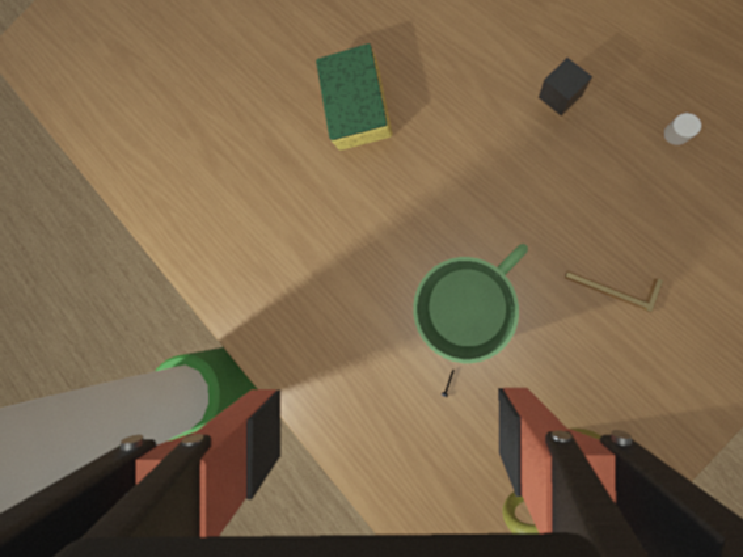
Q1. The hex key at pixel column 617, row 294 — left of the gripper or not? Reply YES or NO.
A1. NO

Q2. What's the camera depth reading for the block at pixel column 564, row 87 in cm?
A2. 36.2 centimetres

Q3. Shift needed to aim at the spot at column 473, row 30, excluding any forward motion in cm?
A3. 7.6 centimetres to the right / 31.9 centimetres up

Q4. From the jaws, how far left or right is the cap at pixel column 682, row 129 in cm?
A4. 26.9 centimetres to the right

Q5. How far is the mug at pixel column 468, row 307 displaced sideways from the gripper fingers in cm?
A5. 6.3 centimetres to the right

